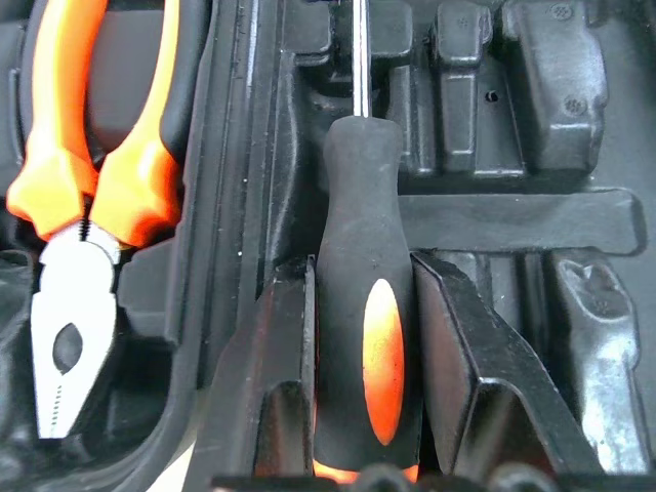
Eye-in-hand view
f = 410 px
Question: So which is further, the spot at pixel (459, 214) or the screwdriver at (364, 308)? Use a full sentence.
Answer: As for the spot at pixel (459, 214) and the screwdriver at (364, 308), the farther away is the spot at pixel (459, 214).

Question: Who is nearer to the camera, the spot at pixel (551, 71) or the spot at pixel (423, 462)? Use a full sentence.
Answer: Of the spot at pixel (551, 71) and the spot at pixel (423, 462), the one in front from the camera's view is the spot at pixel (423, 462).

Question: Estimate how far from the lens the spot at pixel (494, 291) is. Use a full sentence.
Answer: Measured from the camera, the spot at pixel (494, 291) is 0.102 meters away.

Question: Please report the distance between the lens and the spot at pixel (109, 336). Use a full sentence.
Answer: From the lens, the spot at pixel (109, 336) is about 0.095 meters away.

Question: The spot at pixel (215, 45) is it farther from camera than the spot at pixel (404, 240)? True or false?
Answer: True.

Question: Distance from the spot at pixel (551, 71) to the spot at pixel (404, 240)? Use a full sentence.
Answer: The distance from the spot at pixel (404, 240) to the spot at pixel (551, 71) is 0.064 meters.

